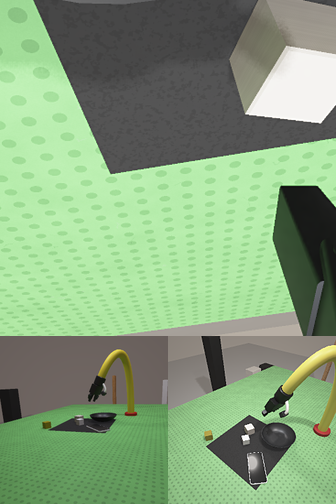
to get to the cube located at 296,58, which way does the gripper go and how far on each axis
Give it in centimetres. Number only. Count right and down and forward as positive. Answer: (6.2, -0.2, 10.0)
